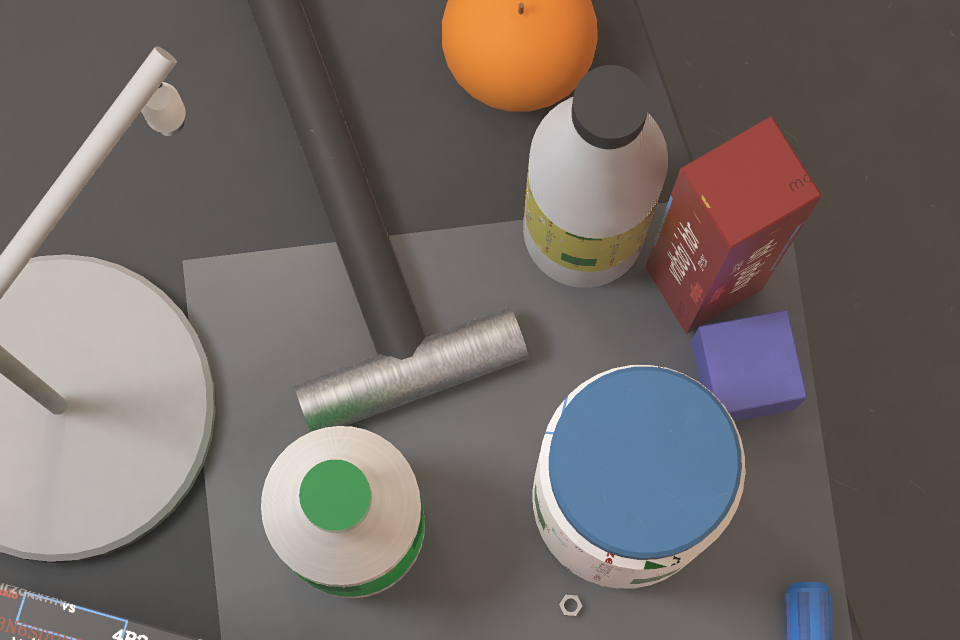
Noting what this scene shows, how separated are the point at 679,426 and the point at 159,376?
0.911ft

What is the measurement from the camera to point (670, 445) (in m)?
0.978

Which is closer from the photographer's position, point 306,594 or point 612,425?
point 612,425

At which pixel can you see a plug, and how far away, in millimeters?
(165, 111), 896 millimeters

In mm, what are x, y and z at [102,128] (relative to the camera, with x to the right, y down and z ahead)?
(-142, -72, 883)

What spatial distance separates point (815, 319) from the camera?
203.3 centimetres

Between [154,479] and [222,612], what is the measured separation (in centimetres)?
7.1

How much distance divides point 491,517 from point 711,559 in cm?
10.7

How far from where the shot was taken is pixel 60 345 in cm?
112.7

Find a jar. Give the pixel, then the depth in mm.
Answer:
(637,476), 976 mm

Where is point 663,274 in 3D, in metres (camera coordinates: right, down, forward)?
(0.087, -0.022, 1.112)

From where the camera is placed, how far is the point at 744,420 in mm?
1135

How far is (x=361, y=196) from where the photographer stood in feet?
3.707

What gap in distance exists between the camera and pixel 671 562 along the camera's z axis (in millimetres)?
988

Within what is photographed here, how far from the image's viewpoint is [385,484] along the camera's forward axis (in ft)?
3.323

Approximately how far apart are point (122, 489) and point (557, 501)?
243 millimetres

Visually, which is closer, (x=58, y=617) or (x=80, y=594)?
(x=58, y=617)

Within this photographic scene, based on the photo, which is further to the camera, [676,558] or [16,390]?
[16,390]

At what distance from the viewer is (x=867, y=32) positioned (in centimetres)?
207.8
